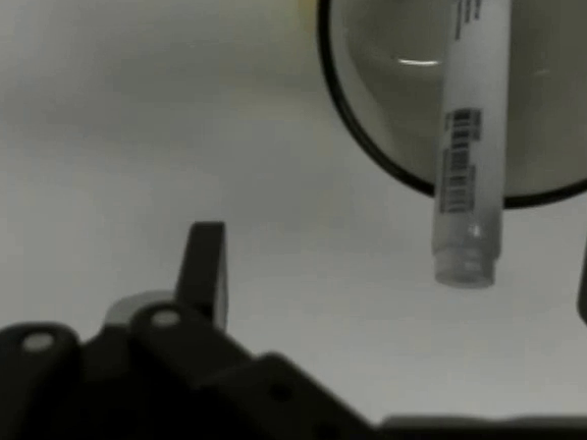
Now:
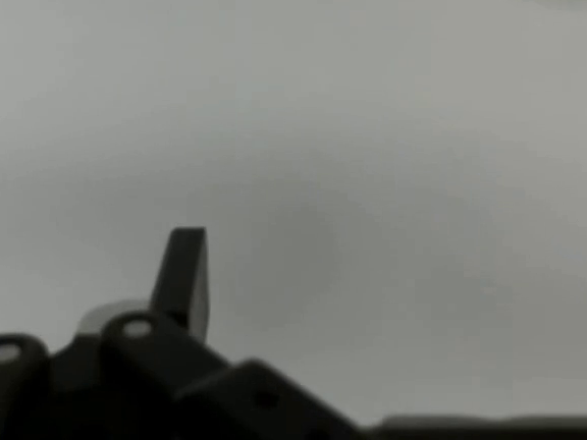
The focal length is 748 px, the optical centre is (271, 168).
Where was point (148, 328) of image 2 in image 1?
on the gripper
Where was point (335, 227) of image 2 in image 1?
hidden
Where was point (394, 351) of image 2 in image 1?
out of view
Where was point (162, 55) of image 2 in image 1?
out of view
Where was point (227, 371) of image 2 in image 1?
on the gripper
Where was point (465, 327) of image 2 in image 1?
out of view
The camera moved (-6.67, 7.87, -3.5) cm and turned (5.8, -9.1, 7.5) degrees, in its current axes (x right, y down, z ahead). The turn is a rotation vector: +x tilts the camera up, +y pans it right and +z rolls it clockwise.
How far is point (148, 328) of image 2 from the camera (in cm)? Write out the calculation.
Match in image 1: it moves with the camera, so can't triangulate
Depth ≈ 11.5 cm
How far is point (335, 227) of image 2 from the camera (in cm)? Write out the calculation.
Match in image 1: hidden, so can't triangulate
Depth ≈ 32.4 cm
